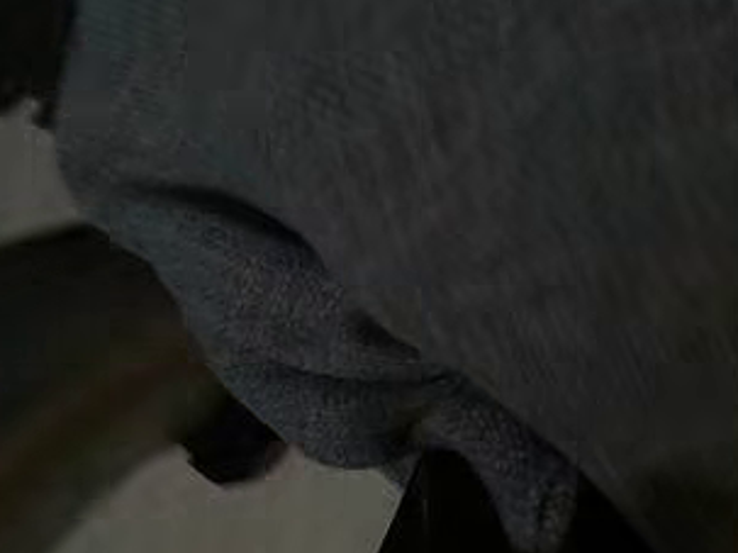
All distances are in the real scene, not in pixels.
Please estimate how far pixel (x=656, y=354) lies from pixel (x=351, y=222). Roughly is fine. Use a full sentence.
As the crow flies, pixel (x=656, y=354) to pixel (x=351, y=222) is 2 cm.
Compute the depth of pixel (x=656, y=354) in camera coordinates. Roughly is fine. Use a full sentence.
Looking through the camera, pixel (x=656, y=354) is about 6 cm away.
Pixel (x=334, y=191) — depth? Roughly is fine. Use a full sentence.
By my estimate, pixel (x=334, y=191) is 7 cm from the camera.
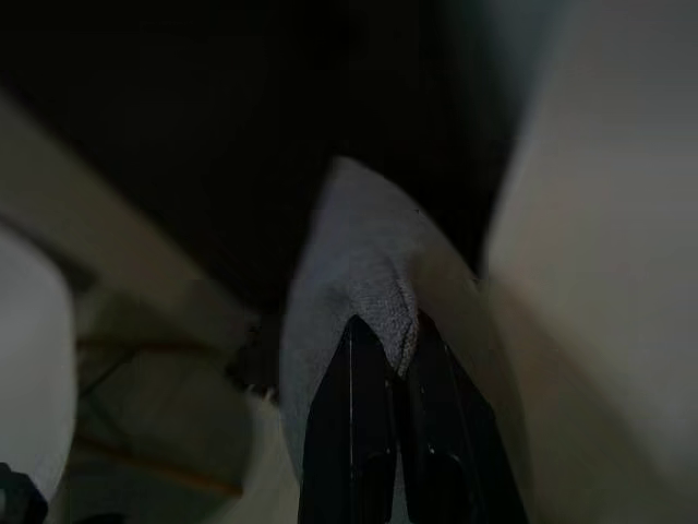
Please estimate how far pixel (x=418, y=342) lies from pixel (x=356, y=259). Roughly is fine. Use a full sentence.
As the crow flies, pixel (x=418, y=342) to pixel (x=356, y=259) is 3 cm.
Compute the depth of pixel (x=418, y=342) in camera coordinates. Roughly is fine. Use a full sentence.
Looking through the camera, pixel (x=418, y=342) is about 8 cm away.
Pixel (x=324, y=320) — depth? Roughly is fine. Use a full sentence.
By my estimate, pixel (x=324, y=320) is 12 cm from the camera.
